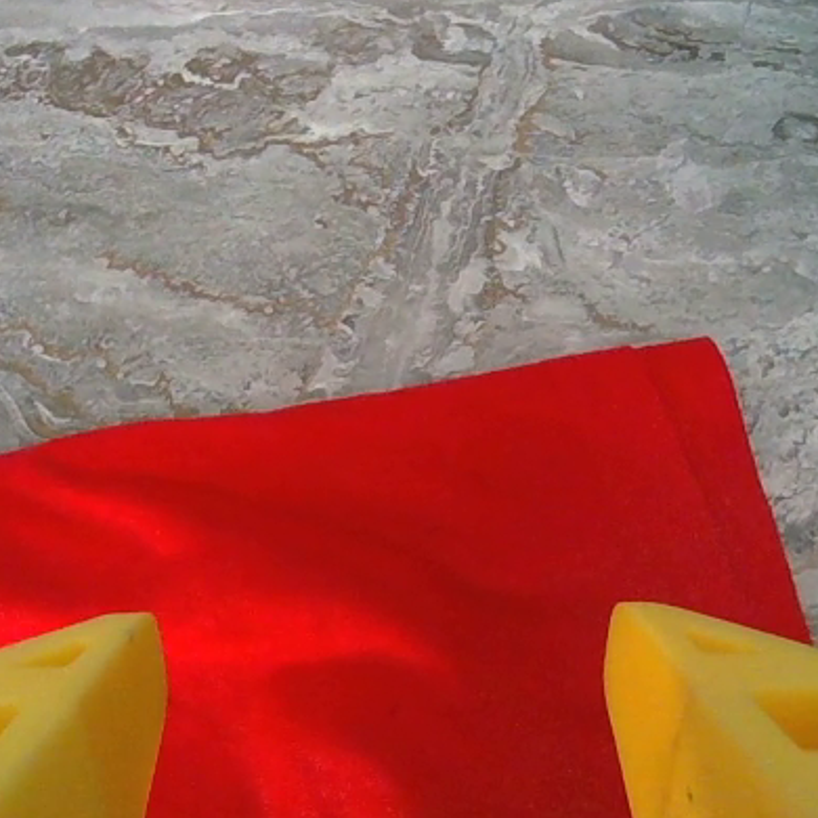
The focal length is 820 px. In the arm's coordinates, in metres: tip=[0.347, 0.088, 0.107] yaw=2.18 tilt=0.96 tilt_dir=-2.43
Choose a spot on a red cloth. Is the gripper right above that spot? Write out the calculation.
Red cloth: at (384, 577)
Where the gripper would land: (444, 711)
Offset right in the picture ~ -0.012 m
Offset up in the picture ~ 0.028 m
Picture right, in the arm's axes = (cos(yaw), sin(yaw)) = (cos(2.18), sin(2.18)) = (-0.572, 0.820)
Picture up, in the arm's axes = (-sin(yaw), cos(yaw)) = (-0.820, -0.572)
Move = offset right * picture right + offset up * picture up = -0.012 * (-0.572, 0.820) + 0.028 * (-0.820, -0.572) = (-0.016, -0.026) m
Target = tip + move = (0.347, 0.088) + (-0.016, -0.026) = (0.331, 0.062) m
Distance to move = sqrt((-0.016)**2 + (-0.026)**2) = 0.031 m
Lined up (within 0.02 m)? 0.031 >= 0.02, so no
